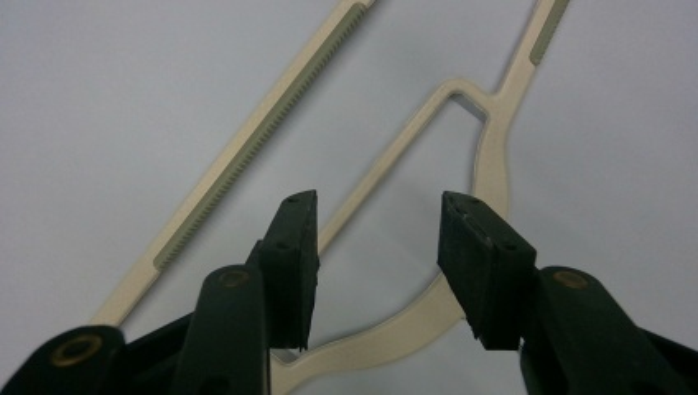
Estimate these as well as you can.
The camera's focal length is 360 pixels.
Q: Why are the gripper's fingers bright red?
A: The gripper's fingers are not red; they are black.
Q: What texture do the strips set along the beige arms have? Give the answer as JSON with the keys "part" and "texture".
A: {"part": "strips along the beige arms", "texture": "ribbed, with a row of small ridges"}
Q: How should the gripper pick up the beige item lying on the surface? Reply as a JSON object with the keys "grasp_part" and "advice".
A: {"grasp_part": "one of the slim beige bars", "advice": "Close the fingers across the bar from either side, then lift gently."}
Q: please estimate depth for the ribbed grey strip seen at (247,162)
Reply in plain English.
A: Around 165 millimeters.
